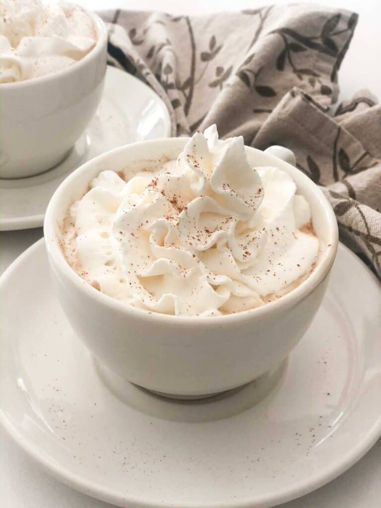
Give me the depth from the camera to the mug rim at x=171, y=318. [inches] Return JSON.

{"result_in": 12.9}

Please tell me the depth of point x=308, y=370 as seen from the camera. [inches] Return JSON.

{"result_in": 15.3}

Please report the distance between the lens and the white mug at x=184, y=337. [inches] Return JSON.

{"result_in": 13.0}

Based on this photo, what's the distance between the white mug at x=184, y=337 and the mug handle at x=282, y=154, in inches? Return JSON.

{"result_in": 5.2}

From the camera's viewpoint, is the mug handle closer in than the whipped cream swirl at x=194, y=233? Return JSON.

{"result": false}

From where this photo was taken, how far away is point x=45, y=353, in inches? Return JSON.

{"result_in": 15.6}

